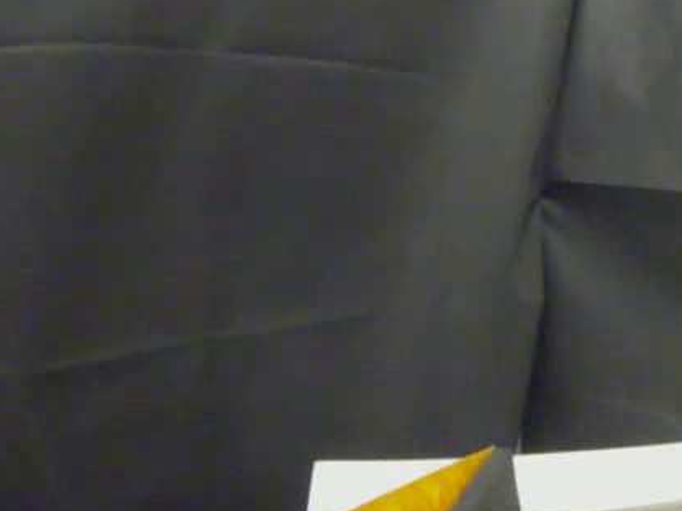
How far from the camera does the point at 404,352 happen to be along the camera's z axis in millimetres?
843

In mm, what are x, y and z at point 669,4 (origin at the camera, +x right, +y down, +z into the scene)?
(499, -495, 655)

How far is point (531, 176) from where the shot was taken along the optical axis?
33.81 inches

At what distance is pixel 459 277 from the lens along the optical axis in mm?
850

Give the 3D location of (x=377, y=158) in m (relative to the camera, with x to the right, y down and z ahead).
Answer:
(0.051, -0.162, 0.778)

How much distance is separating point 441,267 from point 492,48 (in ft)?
1.39

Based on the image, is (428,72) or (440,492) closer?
(440,492)

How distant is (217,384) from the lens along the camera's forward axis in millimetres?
760

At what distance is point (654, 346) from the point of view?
720 mm

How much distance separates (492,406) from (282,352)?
0.41m

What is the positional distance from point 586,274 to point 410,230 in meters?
0.32

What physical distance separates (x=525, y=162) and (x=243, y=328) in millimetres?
560

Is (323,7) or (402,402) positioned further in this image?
(402,402)

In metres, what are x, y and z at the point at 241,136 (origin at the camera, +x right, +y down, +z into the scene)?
(-0.151, -0.174, 0.715)

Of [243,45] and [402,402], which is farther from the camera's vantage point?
[402,402]

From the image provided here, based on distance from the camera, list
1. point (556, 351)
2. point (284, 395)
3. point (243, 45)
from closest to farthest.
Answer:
point (243, 45), point (284, 395), point (556, 351)

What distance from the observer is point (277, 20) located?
2.272 feet

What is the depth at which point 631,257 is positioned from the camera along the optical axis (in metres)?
0.74

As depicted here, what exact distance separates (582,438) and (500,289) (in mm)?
376

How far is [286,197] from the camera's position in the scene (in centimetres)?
75.2

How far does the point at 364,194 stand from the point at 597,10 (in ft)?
1.87

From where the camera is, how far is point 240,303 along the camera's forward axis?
2.485 ft

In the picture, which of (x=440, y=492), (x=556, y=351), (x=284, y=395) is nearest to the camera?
(x=440, y=492)
